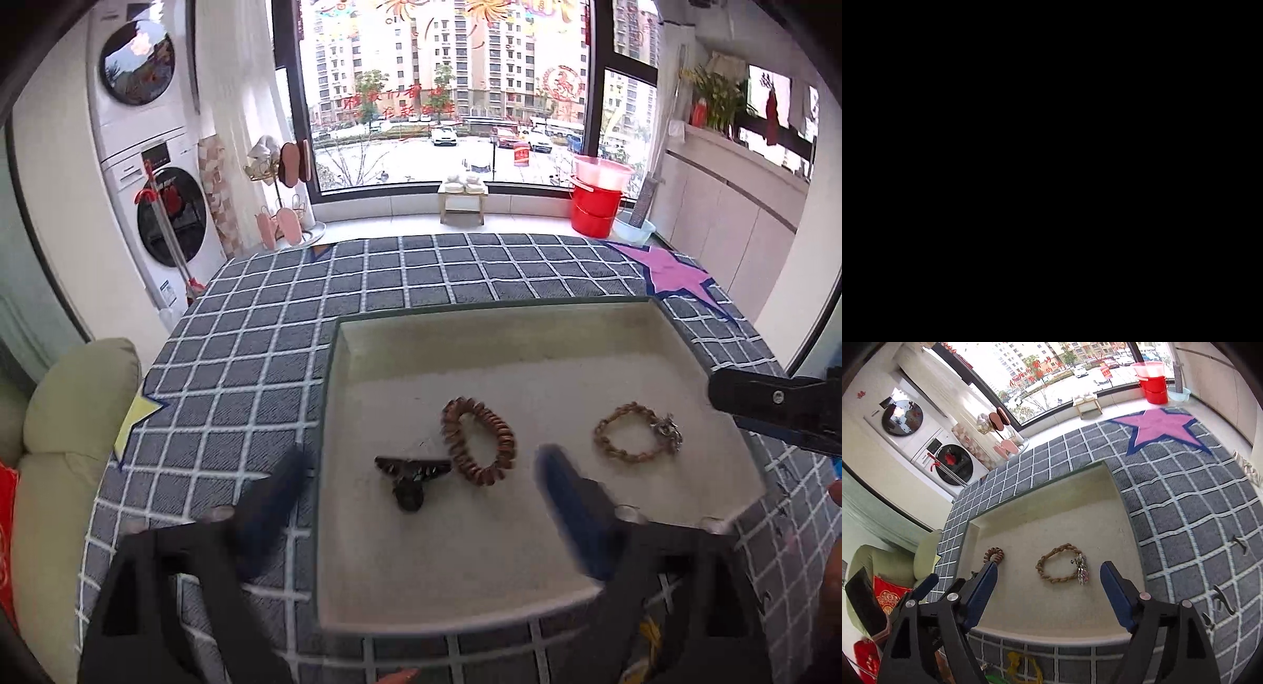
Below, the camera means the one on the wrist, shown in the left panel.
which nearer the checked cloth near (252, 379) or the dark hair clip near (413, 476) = The dark hair clip
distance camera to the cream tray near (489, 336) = 0.255 meters
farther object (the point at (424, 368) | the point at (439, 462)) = The point at (424, 368)
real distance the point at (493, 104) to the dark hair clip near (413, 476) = 2.007 meters
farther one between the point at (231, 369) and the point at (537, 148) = The point at (537, 148)
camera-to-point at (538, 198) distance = 1.746 meters
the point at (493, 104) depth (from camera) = 1.403 meters
